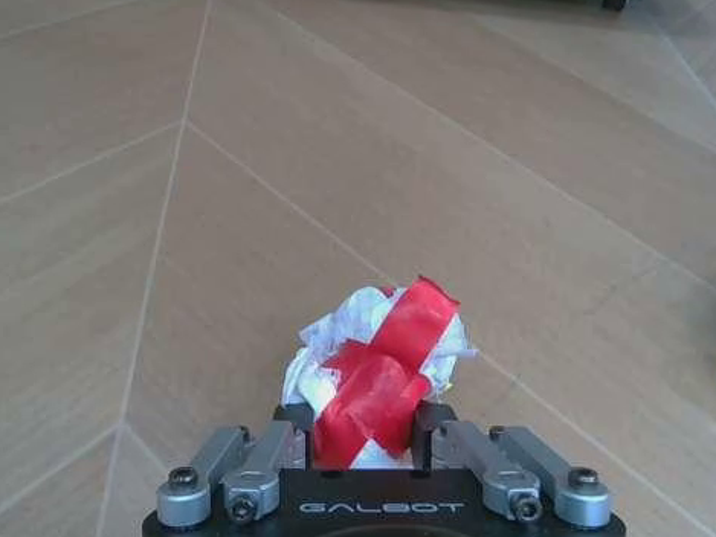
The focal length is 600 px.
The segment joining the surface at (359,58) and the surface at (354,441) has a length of 33 cm.
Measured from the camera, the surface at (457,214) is 35 cm away.
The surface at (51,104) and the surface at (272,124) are 13 cm apart.
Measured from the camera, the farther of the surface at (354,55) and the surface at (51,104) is the surface at (354,55).
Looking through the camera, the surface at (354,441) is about 18 cm away.
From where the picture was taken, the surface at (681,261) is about 36 cm away.
